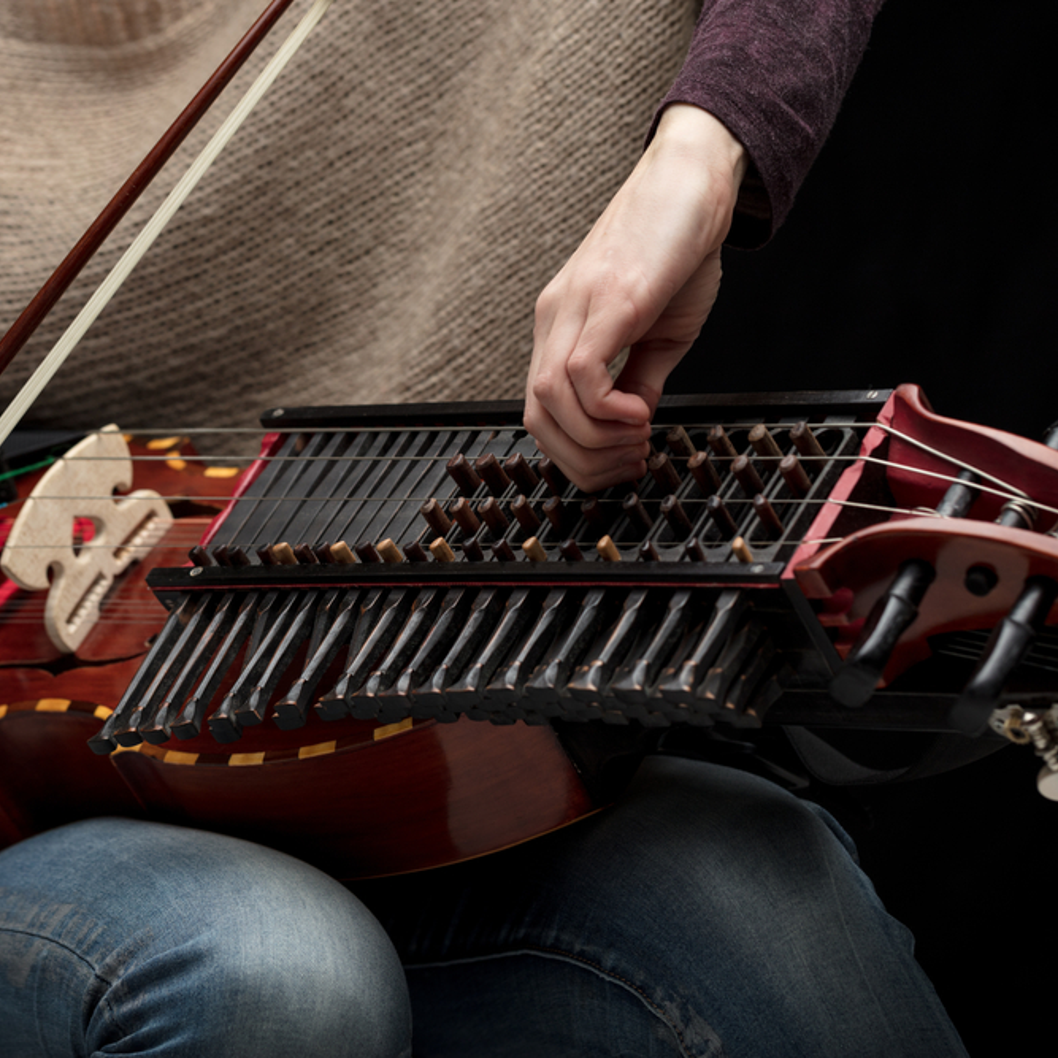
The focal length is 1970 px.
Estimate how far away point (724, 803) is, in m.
1.193
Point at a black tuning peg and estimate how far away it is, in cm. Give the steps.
Location: (897, 609)
Edge pixels: (843, 705), (973, 473)
Size in the image = √((973 - 843)² + (705 - 473)²) = 266 px
Real size ≈ 12.3 cm
Depth = focal length · real size / size in the image = 1970 · 12.3 / 266 = 91.1 cm
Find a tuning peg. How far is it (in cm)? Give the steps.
Location: (1003, 654)
Edge pixels: (958, 730), (1049, 578)
Size in the image = √((1049 - 958)² + (730 - 578)²) = 177 px
Real size ≈ 7.9 cm
Depth = focal length · real size / size in the image = 1970 · 7.9 / 177 = 87.9 cm
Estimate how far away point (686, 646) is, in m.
0.954
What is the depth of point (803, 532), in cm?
97.8
